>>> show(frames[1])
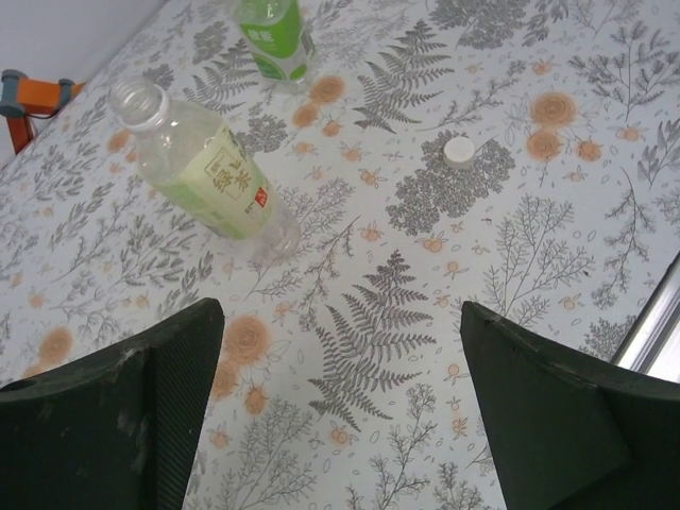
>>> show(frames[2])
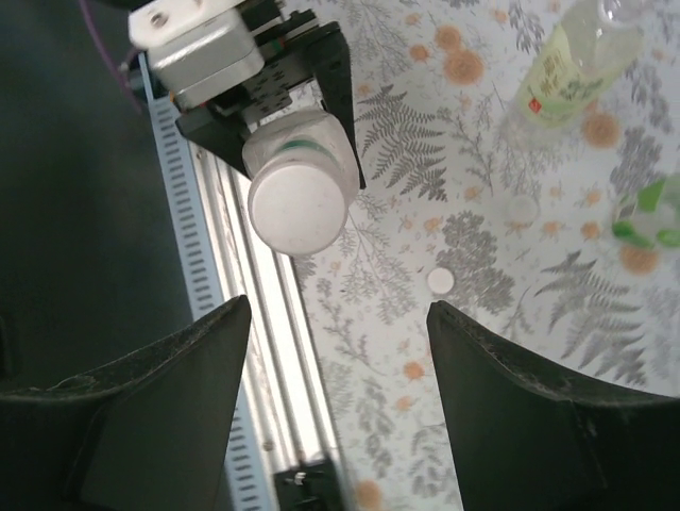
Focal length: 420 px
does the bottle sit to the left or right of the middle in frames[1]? left
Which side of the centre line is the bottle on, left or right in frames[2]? right
